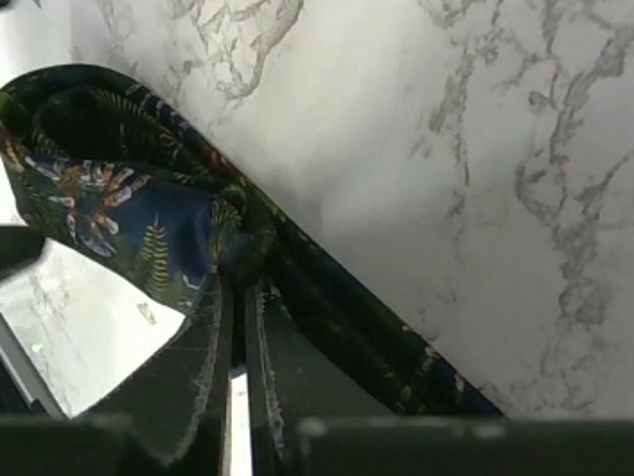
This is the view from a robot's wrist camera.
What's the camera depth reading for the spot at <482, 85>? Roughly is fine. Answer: 10 cm
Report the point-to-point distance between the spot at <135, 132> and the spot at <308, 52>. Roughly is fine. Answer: 6 cm
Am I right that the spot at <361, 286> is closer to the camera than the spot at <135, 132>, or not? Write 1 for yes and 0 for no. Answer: 1
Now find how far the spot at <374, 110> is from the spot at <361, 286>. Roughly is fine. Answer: 3 cm
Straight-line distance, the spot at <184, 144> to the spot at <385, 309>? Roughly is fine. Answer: 6 cm
